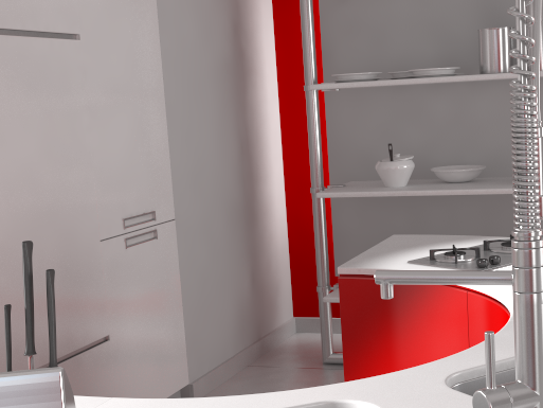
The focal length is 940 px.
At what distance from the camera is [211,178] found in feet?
15.3

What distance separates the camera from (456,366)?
166cm

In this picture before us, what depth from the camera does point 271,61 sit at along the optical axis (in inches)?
211

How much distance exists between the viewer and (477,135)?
186 inches

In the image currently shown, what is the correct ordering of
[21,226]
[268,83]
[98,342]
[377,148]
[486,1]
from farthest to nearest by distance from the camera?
[268,83], [377,148], [486,1], [98,342], [21,226]

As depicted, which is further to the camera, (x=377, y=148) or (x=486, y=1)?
(x=377, y=148)

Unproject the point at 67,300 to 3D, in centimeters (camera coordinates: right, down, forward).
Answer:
(-75, 36, 356)

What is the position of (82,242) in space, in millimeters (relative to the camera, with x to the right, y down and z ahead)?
(-714, 146, 3657)

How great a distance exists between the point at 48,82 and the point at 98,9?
47 cm

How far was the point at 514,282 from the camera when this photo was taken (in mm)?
1162

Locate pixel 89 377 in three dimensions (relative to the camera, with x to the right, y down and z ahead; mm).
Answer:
(-695, 668, 3677)

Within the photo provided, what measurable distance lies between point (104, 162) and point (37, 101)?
453 mm

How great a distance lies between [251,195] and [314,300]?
0.84 m

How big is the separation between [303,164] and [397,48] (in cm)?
96

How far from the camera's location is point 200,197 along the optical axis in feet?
14.9

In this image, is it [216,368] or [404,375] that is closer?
[404,375]

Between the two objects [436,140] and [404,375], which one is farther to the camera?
[436,140]

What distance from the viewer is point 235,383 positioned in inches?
183

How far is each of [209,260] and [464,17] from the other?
1.75 meters

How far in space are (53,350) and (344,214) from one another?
12.8 ft

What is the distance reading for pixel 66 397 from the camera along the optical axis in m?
1.19

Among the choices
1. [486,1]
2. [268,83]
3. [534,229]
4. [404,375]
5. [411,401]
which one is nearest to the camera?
[534,229]

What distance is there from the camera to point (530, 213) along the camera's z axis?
1.15 metres
